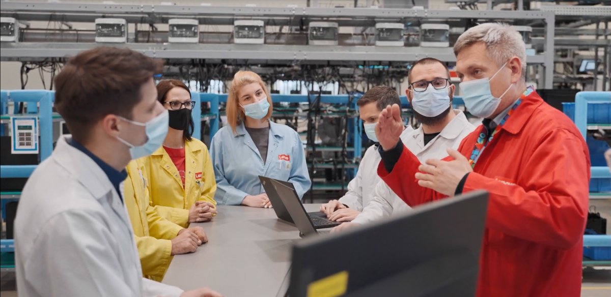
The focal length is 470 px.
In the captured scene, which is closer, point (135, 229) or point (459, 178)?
point (459, 178)

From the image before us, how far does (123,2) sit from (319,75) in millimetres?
4952

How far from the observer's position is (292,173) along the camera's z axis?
2.97 metres

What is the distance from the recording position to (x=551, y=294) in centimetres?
125

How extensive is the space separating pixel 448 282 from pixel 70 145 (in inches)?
35.0

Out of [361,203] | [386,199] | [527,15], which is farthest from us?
[527,15]

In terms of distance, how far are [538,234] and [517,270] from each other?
18cm

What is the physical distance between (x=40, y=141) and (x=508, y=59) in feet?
10.6

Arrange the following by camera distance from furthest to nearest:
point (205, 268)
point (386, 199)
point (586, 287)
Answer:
point (586, 287) → point (386, 199) → point (205, 268)

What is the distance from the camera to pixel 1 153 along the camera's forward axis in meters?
3.60

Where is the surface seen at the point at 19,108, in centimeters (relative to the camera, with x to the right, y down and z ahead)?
(-319, -45, 522)

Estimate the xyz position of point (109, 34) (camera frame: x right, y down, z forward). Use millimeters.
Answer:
(-2147, -1250, 5125)

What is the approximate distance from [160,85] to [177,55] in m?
2.73

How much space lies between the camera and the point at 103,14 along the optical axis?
5.41m

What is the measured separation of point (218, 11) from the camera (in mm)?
5062

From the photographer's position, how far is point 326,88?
745 centimetres

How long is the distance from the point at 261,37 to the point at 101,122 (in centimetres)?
428

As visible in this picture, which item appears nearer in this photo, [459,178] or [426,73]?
[459,178]

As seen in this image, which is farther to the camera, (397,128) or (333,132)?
(333,132)

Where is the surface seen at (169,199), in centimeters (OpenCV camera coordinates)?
(-68, 25, 236)

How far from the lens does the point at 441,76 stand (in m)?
2.21

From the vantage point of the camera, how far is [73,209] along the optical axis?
981 mm

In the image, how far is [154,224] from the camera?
6.61 feet
